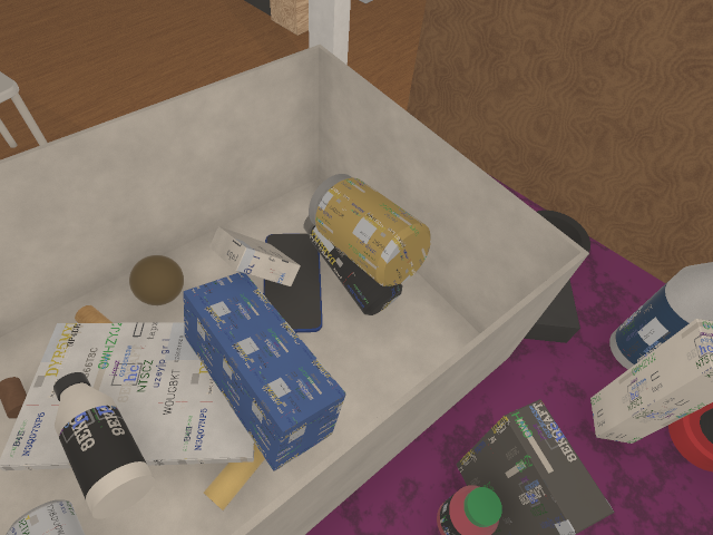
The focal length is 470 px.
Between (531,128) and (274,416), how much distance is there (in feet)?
2.39

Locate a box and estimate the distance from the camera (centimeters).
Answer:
(254, 256), 53.7 centimeters

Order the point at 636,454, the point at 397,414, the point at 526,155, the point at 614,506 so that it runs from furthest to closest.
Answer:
the point at 526,155 → the point at 636,454 → the point at 614,506 → the point at 397,414

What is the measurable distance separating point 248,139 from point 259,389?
1.081 ft

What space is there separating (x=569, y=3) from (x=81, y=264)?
2.559 ft

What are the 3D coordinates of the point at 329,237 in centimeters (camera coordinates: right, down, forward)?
(-3.1, -3.3, 53.6)

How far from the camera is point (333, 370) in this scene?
0.57 meters

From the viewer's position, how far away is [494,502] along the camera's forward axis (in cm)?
41.1

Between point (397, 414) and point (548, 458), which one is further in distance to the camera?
point (548, 458)

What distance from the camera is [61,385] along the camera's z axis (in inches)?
18.15

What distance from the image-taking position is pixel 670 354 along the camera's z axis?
0.44 metres

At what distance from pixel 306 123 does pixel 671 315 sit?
1.649ft

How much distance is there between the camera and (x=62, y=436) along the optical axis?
42.8 centimetres

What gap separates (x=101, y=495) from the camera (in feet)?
1.29

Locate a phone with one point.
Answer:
(304, 288)

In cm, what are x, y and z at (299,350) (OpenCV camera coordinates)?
(-5.8, 8.4, 48.0)

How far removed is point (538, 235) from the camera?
0.45 m

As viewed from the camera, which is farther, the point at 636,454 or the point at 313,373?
the point at 636,454

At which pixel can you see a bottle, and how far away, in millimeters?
(99, 447), 415 millimeters

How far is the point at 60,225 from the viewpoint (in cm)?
51.7
